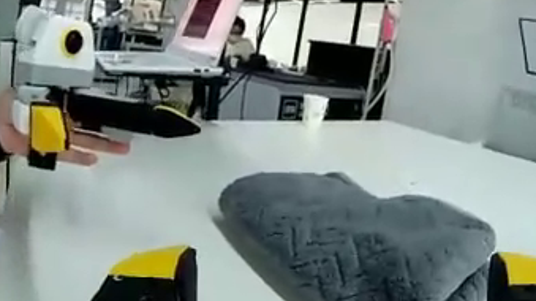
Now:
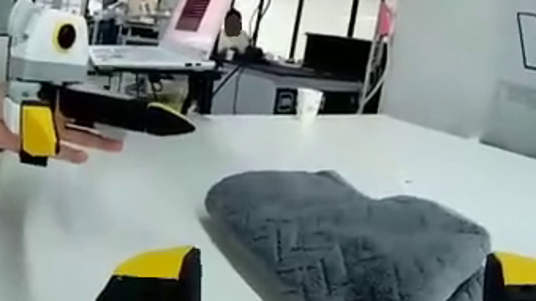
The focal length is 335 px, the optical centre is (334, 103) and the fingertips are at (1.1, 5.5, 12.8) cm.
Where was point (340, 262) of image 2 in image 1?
[354, 255]
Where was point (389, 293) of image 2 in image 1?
[402, 282]
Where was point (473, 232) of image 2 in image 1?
[478, 228]
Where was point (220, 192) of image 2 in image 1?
[233, 192]
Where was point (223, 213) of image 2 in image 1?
[236, 211]
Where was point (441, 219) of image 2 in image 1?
[448, 216]
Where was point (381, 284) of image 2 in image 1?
[394, 274]
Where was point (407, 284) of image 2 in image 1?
[417, 273]
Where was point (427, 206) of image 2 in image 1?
[433, 204]
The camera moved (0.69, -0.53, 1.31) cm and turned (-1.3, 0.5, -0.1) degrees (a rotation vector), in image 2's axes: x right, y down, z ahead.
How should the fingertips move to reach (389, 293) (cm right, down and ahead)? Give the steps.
Match in image 1: (402, 282)
Lens distortion: too large to triangulate
Estimated depth: about 17.4 cm
Right of the camera: about 3.3 cm
Down from the camera: about 11.3 cm
From the fingertips = (right, down, depth) - fingertips = (3.3, 11.3, 17.4) - (1.1, 5.5, 12.8) = (2.2, 5.8, 4.6) cm
Between the fingers? no
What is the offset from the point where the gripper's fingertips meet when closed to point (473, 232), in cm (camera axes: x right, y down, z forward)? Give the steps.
Match in image 1: (478, 228)
Lens distortion: significant, but it mostly cancels in the depth
With the camera's turn undone = (478, 228) rotated by (1.3, -0.5, 0.1) degrees = (473, 219)
Parallax in y = 219 - 232 = -13 px
Pixels from centre = 219 - 103 = 116 px
Depth = (focal length * move down - pixels from centre * move ahead) / parallax = (335 * (-0.53) - 116 * 1.31) / (-13) = (-177.55 - 151.96) / (-13) = -329.51 / (-13) = 25.3 cm
Right of the camera: about 11.9 cm
Down from the camera: about 11.1 cm
From the fingertips = (right, down, depth) - fingertips = (11.9, 11.1, 25.3) - (1.1, 5.5, 12.8) = (10.8, 5.6, 12.5) cm
Between the fingers? no
